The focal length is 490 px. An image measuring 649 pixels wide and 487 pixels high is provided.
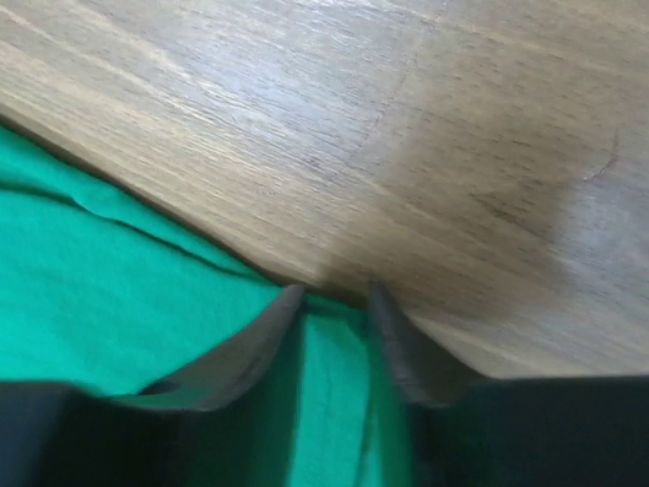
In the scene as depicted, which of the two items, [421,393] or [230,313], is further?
[230,313]

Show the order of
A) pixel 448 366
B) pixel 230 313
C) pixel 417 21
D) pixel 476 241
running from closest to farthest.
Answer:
pixel 448 366 → pixel 417 21 → pixel 476 241 → pixel 230 313

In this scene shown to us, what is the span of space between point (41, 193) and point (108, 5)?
0.08m

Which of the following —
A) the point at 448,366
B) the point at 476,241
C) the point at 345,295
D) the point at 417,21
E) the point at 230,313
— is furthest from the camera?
the point at 230,313

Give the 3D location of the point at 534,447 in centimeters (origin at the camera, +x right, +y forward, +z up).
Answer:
(1.3, 3.1, -1.3)

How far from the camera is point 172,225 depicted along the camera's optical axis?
6.60 inches

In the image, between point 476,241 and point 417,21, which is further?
point 476,241

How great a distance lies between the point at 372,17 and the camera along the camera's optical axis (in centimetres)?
10.9

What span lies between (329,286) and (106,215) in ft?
0.27

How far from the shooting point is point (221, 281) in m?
0.17

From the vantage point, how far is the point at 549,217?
0.383 feet

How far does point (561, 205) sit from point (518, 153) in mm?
17

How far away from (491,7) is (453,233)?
0.186 ft

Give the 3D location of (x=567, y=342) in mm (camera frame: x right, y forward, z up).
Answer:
(68, 133, -28)

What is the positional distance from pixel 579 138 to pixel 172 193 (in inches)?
4.86

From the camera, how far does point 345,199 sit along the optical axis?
0.14 metres

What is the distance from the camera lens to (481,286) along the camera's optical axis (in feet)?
0.44

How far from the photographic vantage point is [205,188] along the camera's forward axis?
0.16m

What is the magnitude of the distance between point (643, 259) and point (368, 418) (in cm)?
10.9

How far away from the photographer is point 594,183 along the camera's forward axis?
10.8cm

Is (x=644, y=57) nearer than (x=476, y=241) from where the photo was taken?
Yes

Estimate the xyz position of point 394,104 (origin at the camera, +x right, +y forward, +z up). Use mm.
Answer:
(17, 118, 34)

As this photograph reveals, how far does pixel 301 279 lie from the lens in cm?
16.1
